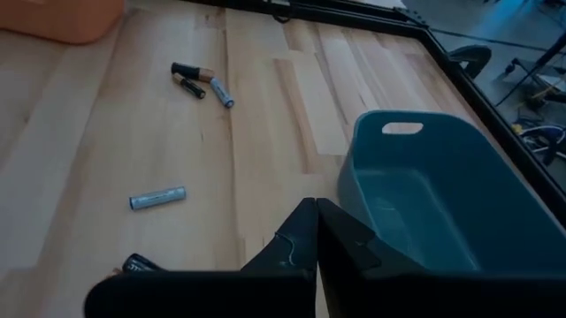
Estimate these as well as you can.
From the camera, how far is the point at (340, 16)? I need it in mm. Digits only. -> 518
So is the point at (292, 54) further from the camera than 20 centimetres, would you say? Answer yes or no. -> Yes.
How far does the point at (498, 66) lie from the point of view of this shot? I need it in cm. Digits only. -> 266
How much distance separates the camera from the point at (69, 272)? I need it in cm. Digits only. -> 20
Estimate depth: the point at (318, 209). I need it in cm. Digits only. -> 9
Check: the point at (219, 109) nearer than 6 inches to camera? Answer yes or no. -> No.
